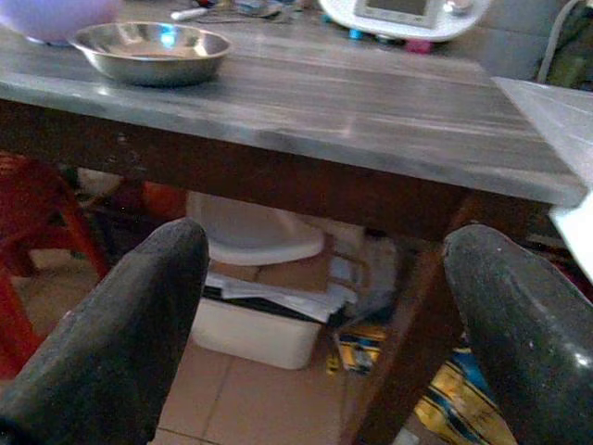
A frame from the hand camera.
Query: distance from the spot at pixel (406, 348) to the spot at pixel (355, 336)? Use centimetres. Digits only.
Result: 40.0
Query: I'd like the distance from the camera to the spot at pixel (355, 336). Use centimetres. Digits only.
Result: 81.7
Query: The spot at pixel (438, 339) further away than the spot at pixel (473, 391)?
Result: no
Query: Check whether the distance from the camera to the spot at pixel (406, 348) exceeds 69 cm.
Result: no
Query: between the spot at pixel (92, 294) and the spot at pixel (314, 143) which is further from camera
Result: spot at pixel (314, 143)
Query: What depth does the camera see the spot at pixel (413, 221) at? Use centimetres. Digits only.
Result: 32.7
